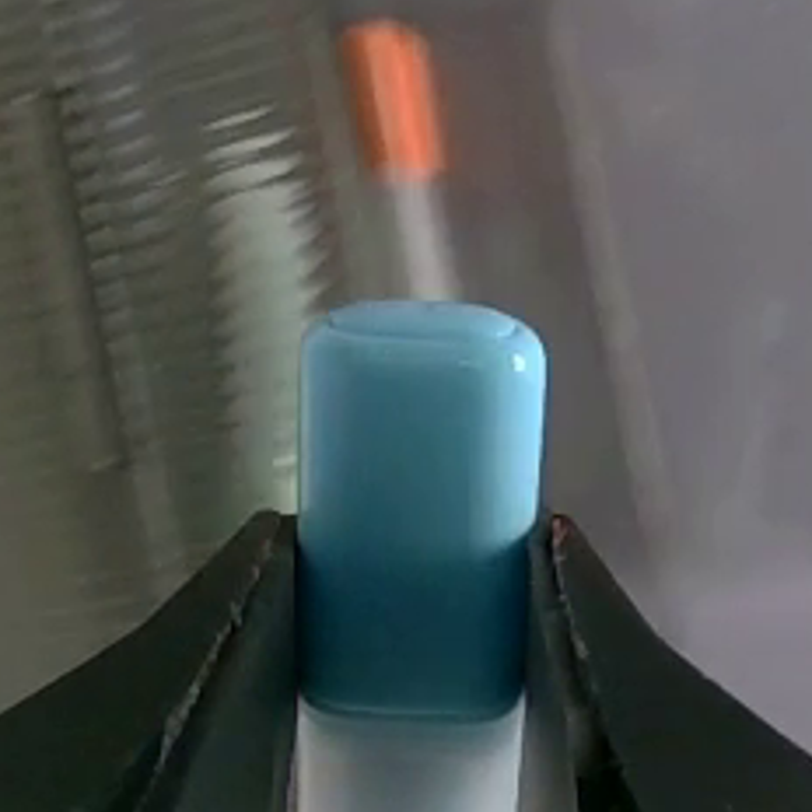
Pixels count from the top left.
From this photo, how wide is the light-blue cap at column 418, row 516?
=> About 2.3 centimeters
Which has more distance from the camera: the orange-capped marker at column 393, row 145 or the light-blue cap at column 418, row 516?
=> The orange-capped marker
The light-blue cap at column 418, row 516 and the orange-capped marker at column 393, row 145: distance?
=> About 27.2 centimeters
